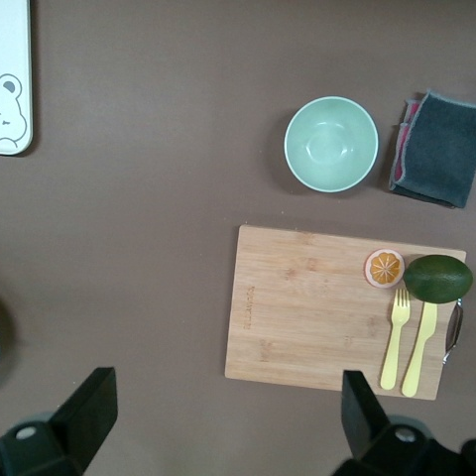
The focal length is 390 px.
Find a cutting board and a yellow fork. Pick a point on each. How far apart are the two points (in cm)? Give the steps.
Cutting board: pixel (309, 321), depth ≈ 57.2 cm
Yellow fork: pixel (400, 316), depth ≈ 55.6 cm
Gap across the image ≈ 13.0 cm
Depth gap = 57.2 − 55.6 = 1.6 cm
Straight-line distance = √(gap across the image² + depth gap²) = √(13.0² + 1.6²) = 13.1 cm
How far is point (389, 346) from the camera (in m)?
0.57
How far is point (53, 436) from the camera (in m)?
0.11
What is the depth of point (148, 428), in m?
0.62
